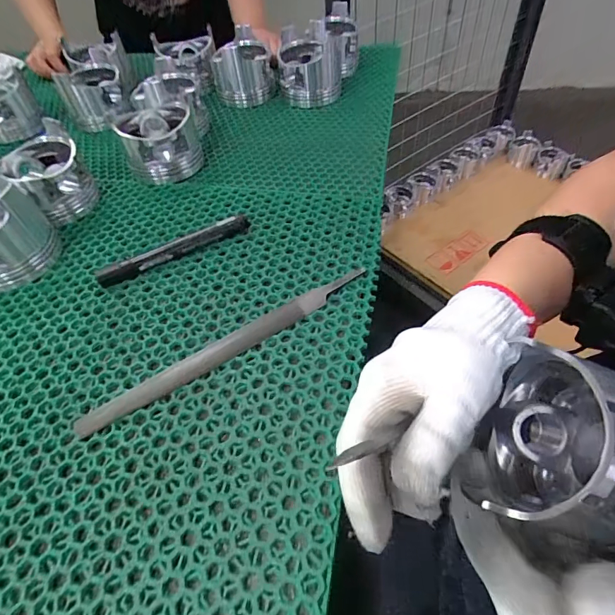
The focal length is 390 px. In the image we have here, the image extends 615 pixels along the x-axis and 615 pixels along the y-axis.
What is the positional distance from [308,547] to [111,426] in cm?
15.4

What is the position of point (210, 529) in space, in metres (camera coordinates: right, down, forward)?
(-0.056, 0.129, 0.230)

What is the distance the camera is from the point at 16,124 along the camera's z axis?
0.538 meters

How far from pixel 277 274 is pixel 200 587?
0.746ft

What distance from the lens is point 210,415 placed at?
273mm

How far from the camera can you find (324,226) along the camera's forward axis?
1.245 feet

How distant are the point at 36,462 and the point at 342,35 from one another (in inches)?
23.96

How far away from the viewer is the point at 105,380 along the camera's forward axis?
294 millimetres

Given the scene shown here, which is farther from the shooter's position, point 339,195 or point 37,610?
point 339,195

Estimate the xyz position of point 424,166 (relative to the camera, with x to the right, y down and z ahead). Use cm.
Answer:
(33.3, -40.0, 111.6)

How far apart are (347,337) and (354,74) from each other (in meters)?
0.491

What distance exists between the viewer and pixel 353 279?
33.4 cm

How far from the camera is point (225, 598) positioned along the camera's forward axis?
209 mm

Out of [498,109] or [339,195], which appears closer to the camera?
[339,195]

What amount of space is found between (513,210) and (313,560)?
3.758 feet

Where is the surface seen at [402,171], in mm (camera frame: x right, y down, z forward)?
(260, -374, 1080)

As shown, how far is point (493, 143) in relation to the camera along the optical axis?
117.5 cm

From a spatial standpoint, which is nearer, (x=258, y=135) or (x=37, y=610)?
(x=37, y=610)

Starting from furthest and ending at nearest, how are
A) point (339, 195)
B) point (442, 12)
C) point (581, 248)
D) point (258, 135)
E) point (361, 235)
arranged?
point (442, 12) > point (258, 135) > point (339, 195) > point (361, 235) > point (581, 248)

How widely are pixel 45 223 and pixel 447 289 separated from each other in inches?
33.11

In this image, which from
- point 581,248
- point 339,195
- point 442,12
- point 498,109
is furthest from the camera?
point 498,109

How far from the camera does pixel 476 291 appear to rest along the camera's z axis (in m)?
0.242

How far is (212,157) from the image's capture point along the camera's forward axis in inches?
19.05
